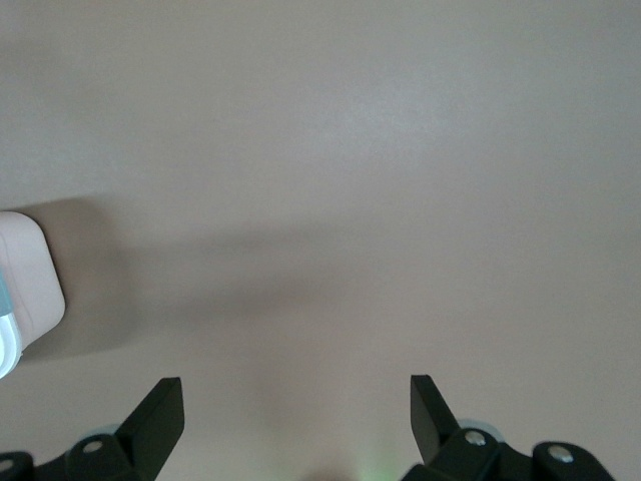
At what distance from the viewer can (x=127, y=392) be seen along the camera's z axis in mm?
668

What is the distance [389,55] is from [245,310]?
446mm

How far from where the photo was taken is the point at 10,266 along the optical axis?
0.507 metres

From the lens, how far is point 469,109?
56.5 cm

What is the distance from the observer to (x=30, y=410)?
2.227 ft

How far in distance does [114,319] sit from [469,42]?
0.698m

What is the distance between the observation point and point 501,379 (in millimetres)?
646

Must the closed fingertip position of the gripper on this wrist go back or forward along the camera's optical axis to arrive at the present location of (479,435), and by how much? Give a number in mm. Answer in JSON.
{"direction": "back", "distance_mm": 62}

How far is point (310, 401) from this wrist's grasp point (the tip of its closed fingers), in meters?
0.543

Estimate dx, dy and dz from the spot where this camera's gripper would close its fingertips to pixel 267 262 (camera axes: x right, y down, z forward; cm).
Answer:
(-7.7, -2.8, 45.3)

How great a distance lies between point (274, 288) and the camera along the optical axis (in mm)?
625

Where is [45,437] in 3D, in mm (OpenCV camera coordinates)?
(-497, 350, 689)

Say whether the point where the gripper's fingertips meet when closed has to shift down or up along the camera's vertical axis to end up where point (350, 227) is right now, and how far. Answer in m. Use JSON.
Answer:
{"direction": "up", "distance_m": 0.082}

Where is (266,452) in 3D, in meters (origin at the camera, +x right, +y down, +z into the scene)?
(-0.100, 0.374, 0.685)

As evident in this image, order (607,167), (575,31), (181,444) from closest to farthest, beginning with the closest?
(575,31) → (607,167) → (181,444)

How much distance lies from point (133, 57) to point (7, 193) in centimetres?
29.7

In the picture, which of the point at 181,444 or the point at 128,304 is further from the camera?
the point at 181,444

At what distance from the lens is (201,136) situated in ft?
1.908

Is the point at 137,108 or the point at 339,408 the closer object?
the point at 137,108

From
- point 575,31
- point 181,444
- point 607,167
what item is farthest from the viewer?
point 181,444

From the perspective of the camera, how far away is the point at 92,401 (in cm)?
67.3

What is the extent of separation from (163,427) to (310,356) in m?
0.529

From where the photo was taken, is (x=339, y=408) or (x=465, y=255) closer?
(x=465, y=255)

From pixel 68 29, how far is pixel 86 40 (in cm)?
2.8

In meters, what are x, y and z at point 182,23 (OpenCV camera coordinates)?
(-0.201, -0.314, 0.551)

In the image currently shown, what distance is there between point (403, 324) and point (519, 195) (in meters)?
0.268

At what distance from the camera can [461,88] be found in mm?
559
